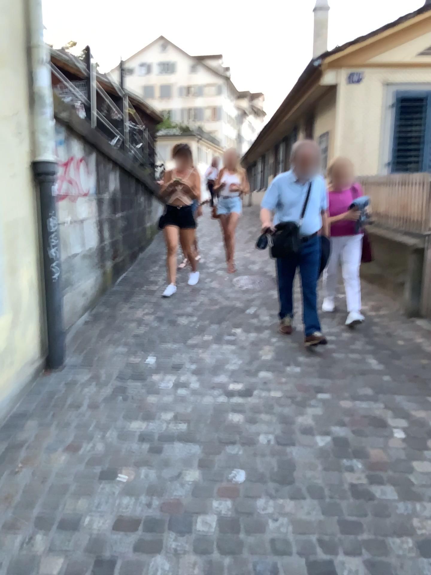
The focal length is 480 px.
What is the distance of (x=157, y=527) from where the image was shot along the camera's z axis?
1.82m

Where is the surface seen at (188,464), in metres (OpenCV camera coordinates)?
(-0.12, 0.85, 2.21)

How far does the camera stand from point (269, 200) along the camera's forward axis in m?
3.86

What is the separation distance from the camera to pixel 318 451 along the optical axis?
7.76ft

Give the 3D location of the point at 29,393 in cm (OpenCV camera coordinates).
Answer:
(-110, 67, 283)

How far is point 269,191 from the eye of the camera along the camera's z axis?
3.89 meters

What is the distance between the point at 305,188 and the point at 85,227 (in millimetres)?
1963

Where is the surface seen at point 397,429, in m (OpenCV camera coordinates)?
(1.00, 0.81, 2.60)

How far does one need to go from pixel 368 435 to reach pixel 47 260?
223cm

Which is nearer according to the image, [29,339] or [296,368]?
[29,339]

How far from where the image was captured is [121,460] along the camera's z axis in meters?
2.22

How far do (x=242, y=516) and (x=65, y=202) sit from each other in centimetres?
273

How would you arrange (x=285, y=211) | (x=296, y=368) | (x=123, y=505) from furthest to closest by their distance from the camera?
(x=285, y=211), (x=296, y=368), (x=123, y=505)

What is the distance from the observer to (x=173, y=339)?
12.5 ft

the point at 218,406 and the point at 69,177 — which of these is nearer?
the point at 218,406

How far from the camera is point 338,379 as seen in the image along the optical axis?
126 inches

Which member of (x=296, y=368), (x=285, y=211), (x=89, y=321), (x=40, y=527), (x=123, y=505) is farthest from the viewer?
(x=89, y=321)

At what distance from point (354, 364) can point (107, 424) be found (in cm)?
186

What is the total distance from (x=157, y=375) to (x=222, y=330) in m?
1.03

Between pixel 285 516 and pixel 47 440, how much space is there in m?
1.21

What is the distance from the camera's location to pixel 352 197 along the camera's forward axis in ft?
14.3

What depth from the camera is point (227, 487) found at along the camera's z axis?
2.06 metres
